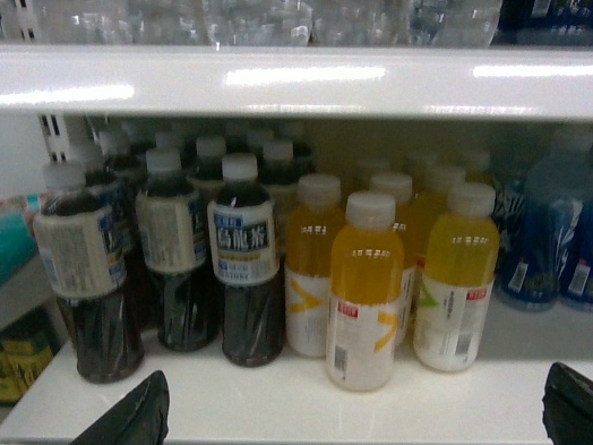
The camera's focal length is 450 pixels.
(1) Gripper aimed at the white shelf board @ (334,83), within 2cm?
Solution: nope
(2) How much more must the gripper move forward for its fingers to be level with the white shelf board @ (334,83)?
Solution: 18.6cm
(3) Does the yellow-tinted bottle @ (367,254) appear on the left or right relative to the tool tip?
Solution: right
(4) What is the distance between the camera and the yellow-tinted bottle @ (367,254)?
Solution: 37.9cm
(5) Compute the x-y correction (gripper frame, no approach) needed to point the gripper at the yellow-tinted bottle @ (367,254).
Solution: right 3.3cm, then down 10.0cm
